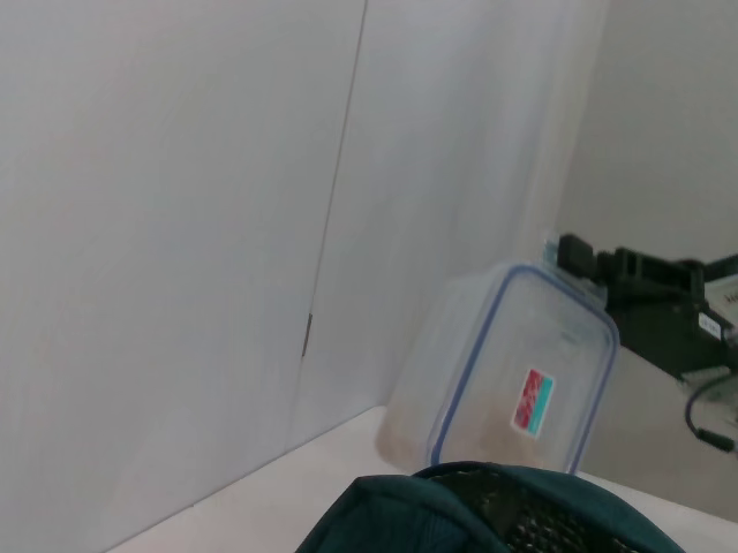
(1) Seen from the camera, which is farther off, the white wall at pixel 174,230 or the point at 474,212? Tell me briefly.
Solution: The point at 474,212 is further.
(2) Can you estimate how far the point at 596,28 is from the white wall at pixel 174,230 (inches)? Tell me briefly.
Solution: I get 51.1 in.
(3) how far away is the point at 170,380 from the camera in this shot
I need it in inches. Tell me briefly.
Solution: Estimated at 19.6 in.
